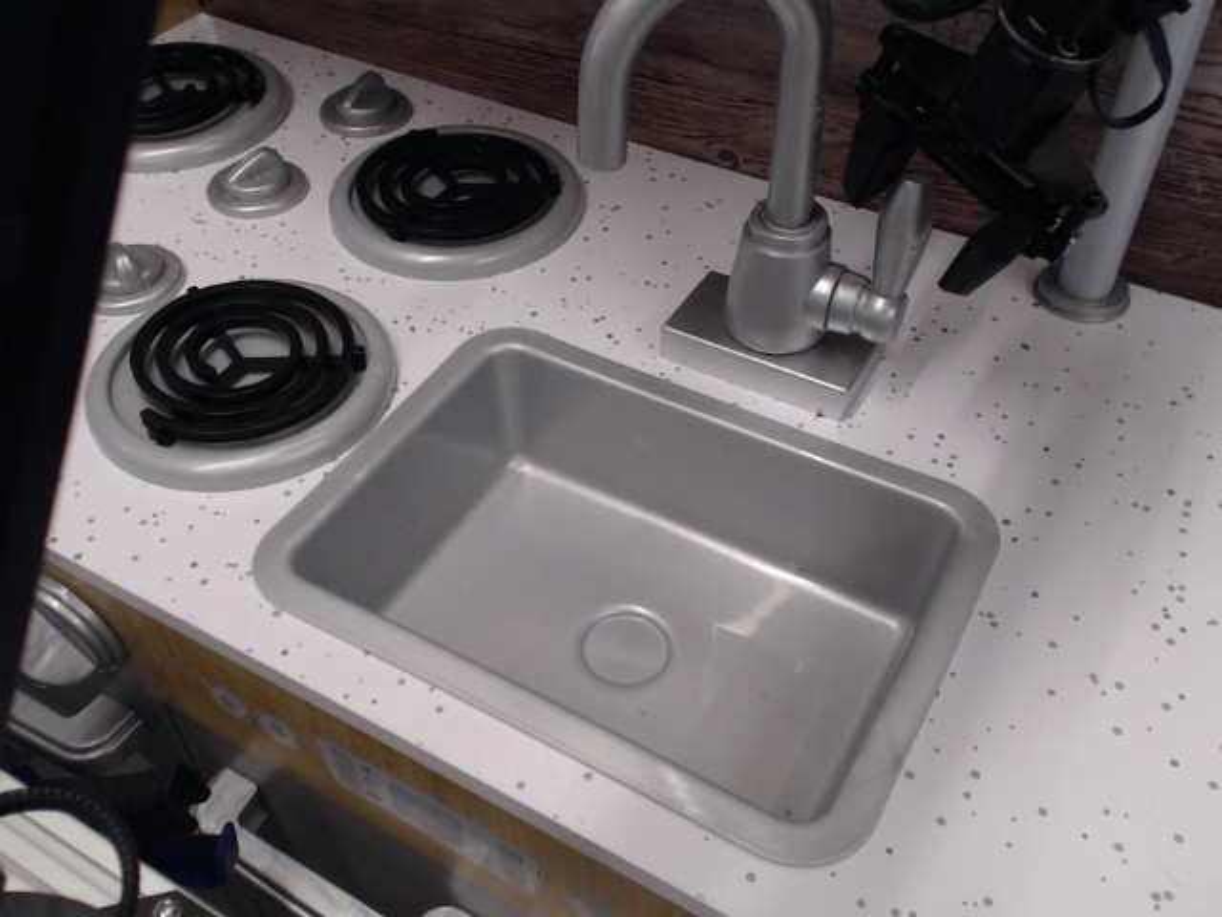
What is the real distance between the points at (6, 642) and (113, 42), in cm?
8.5
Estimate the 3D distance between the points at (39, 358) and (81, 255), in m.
0.014
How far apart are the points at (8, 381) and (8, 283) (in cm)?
1.3
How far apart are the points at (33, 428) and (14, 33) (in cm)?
5.0
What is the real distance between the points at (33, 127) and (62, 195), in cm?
0.9
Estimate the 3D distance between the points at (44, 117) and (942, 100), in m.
0.346
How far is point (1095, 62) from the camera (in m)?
0.368
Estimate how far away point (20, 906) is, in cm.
26.1
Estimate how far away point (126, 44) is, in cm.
13.1
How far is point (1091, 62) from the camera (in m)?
0.366
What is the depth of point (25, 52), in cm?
12.3
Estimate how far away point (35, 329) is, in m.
0.141
